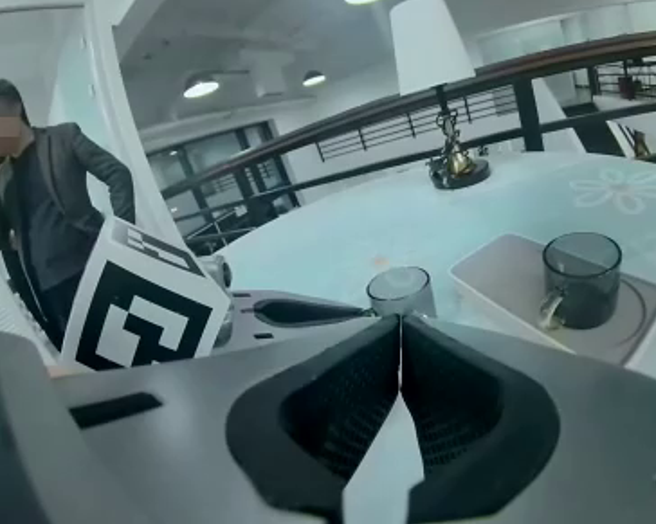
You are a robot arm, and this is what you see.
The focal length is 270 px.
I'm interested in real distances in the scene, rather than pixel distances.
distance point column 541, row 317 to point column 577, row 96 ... 5.64 metres
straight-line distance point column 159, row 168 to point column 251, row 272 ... 5.37 metres
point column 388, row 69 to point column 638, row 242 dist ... 5.36 metres
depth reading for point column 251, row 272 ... 0.52 metres
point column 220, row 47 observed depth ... 3.48 metres
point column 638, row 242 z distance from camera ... 0.16 metres
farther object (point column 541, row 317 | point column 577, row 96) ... Point column 577, row 96
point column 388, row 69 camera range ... 4.13 metres
